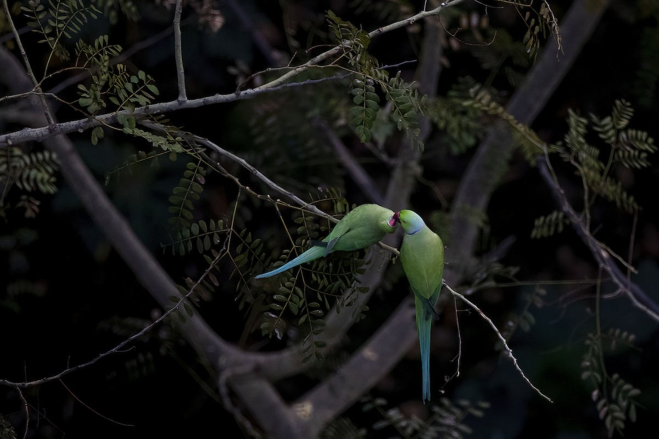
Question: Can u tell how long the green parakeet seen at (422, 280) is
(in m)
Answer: Around 0.38 m, longest side.

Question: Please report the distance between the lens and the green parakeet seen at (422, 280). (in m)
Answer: That's 1.94 m.

